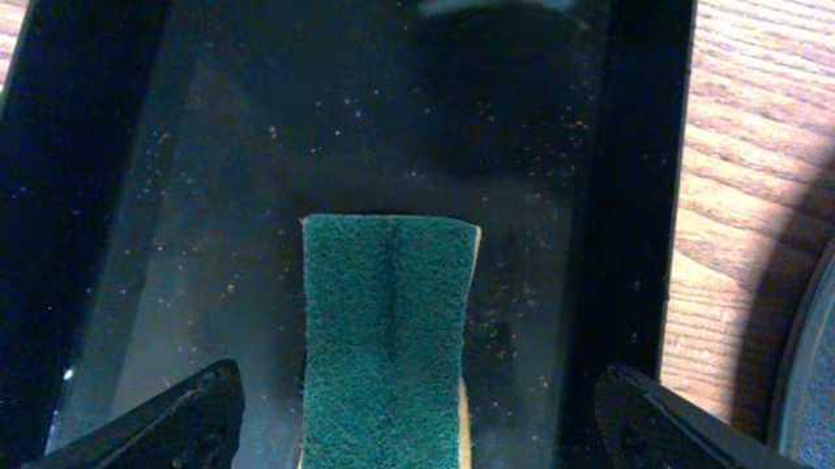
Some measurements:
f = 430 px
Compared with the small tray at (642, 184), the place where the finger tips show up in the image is lower.
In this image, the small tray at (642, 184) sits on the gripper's right.
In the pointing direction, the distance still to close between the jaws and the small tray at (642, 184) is 0.05 meters.
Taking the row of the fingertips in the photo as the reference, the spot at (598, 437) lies below it.
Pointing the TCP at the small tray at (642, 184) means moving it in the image up.
